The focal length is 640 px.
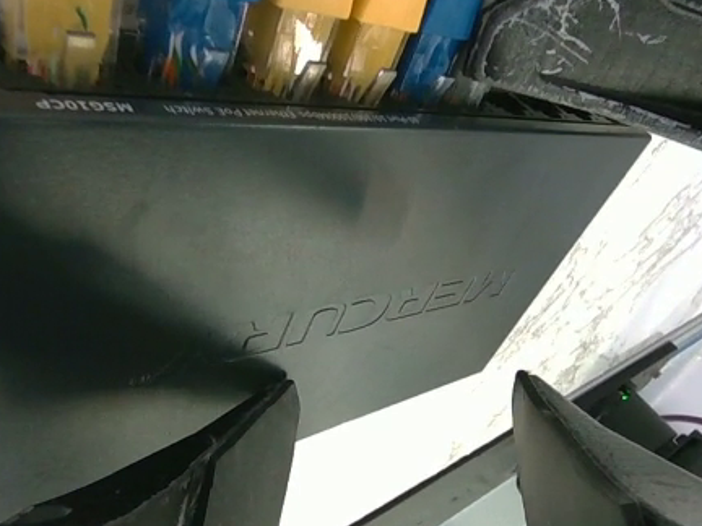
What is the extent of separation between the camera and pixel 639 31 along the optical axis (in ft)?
0.373

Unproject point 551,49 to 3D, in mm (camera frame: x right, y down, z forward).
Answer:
(36, -38, 114)

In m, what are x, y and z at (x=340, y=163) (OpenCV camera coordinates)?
(-0.002, -0.016, 0.106)

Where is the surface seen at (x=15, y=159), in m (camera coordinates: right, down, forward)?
(-0.037, -0.011, 0.075)

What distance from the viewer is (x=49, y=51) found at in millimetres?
78

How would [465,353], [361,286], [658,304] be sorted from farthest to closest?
[658,304], [465,353], [361,286]

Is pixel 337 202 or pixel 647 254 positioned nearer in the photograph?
pixel 337 202

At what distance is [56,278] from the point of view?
8.9 cm

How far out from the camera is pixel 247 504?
11.0 centimetres

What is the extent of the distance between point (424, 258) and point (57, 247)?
7.9 cm

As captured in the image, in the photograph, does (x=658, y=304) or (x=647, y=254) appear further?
(x=658, y=304)

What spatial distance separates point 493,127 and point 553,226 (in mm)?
55

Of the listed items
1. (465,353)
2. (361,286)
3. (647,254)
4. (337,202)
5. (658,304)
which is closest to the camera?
(337,202)

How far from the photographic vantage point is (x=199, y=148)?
8.8 cm

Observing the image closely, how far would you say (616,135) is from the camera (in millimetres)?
156

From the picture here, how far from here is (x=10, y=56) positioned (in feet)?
0.256

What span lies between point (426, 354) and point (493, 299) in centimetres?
2.5

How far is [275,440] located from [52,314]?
0.181 feet

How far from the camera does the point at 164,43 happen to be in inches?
3.37

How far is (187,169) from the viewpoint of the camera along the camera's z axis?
0.291 feet

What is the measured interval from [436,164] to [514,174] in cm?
2.7

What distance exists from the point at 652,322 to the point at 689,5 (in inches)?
16.11

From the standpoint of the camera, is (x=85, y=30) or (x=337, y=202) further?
(x=337, y=202)
